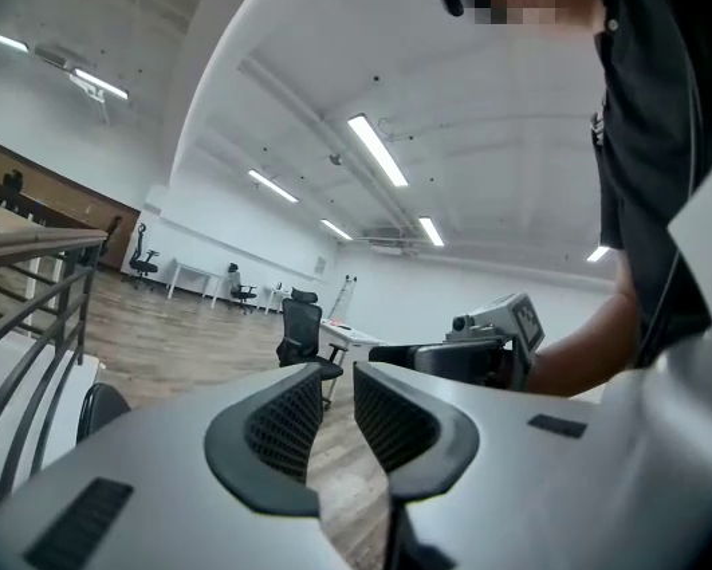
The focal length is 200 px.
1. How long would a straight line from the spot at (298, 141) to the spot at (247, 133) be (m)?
1.032 meters
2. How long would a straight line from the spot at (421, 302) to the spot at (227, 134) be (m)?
5.966 meters
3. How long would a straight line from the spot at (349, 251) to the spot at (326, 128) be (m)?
4.594 meters
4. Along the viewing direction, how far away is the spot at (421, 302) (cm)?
548.1 centimeters
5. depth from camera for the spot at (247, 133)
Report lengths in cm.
285.2 centimeters
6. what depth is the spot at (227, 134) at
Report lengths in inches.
108.6 inches
